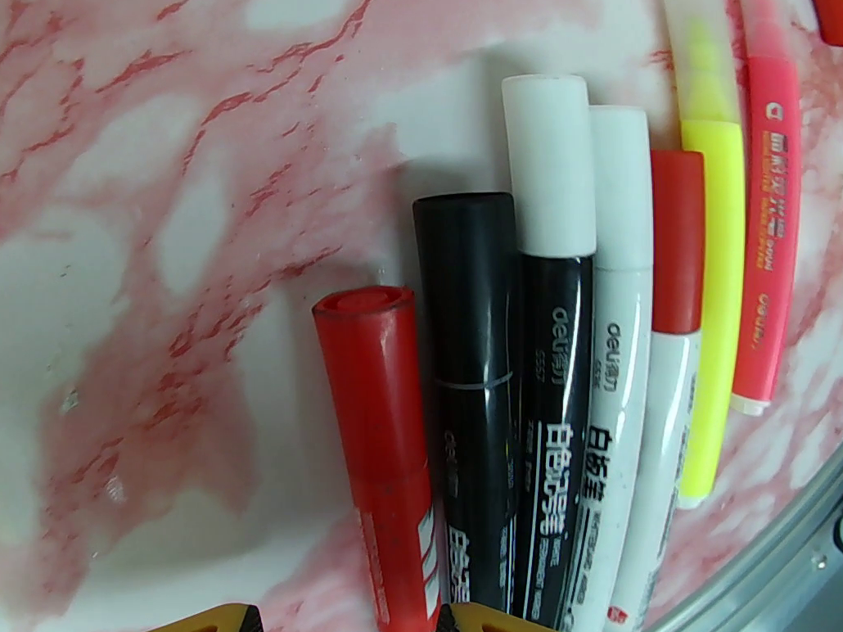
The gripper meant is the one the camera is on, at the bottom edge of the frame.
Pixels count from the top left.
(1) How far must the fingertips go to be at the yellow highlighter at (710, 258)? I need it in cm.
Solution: 10.9 cm
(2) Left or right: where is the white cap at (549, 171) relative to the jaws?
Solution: right
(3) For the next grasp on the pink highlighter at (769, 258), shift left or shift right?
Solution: right
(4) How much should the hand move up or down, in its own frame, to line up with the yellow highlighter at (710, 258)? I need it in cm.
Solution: up by 5.5 cm
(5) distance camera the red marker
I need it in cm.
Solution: 9.2 cm
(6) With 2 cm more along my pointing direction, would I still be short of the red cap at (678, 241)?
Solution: yes
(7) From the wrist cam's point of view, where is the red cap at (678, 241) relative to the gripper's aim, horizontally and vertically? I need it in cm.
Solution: right by 7.3 cm / up by 6.0 cm
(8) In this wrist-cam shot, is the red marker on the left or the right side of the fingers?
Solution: right
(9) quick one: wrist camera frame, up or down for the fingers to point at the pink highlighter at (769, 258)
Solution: up
